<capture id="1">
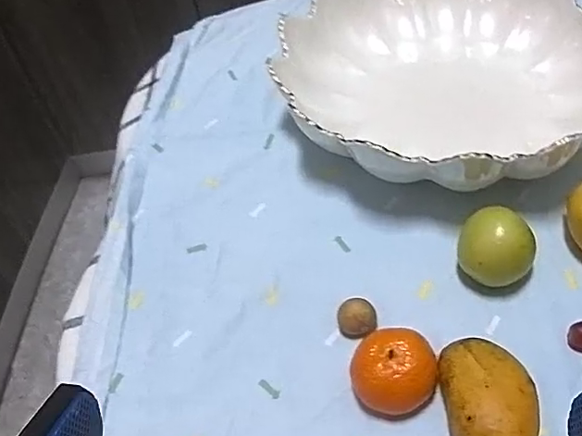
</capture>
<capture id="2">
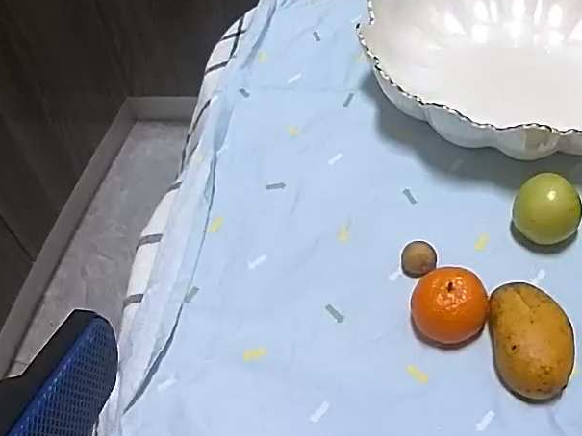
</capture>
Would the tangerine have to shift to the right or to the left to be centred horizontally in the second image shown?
left
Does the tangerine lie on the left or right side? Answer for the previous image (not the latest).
right
